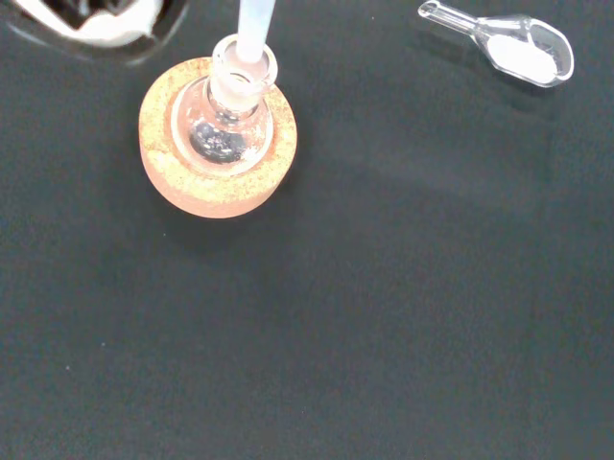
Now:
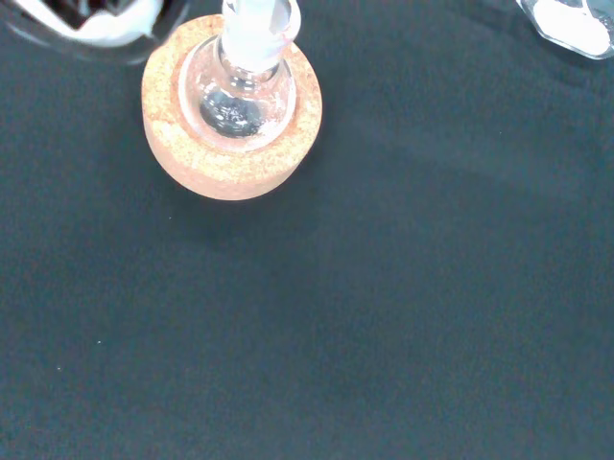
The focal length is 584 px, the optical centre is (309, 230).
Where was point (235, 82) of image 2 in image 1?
[220, 118]
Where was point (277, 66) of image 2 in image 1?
[258, 104]
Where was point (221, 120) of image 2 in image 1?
[208, 148]
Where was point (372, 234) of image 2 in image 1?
[345, 246]
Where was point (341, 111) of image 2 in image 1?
[315, 138]
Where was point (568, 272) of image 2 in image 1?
[521, 278]
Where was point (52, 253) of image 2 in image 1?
[61, 267]
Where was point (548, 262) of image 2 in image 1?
[503, 268]
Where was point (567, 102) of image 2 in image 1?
[519, 125]
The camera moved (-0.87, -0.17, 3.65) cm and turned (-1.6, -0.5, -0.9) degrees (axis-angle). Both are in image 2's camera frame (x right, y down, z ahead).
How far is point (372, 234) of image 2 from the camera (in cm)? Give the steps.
In image 1: (345, 246)
Lens distortion: small
Without the rotation = (345, 246) rotated by (1.6, 0.5, 0.9) degrees = (350, 230)
Shift in x = 350 − 372 = -22 px
Pixels from centre = 350 − 309 = 41 px
Depth = (focal length × move right − pixels from centre × move ahead) / shift = (584 × (-0.87) − 41 × 3.65) / (-22) = (-508.08 − 149.65) / (-22) = -657.73 / (-22) = 29.9 cm
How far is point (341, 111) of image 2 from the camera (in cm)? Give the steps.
In image 1: (315, 138)
Lens distortion: small
Without the rotation = (315, 138) rotated by (1.6, 0.5, 0.9) degrees = (322, 121)
Shift in x = 322 − 341 = -19 px
Pixels from centre = 322 − 309 = 13 px
Depth = (focal length × move right − pixels from centre × move ahead) / shift = (584 × (-0.87) − 13 × 3.65) / (-19) = (-508.08 − 47.45) / (-19) = -555.53 / (-19) = 29.2 cm
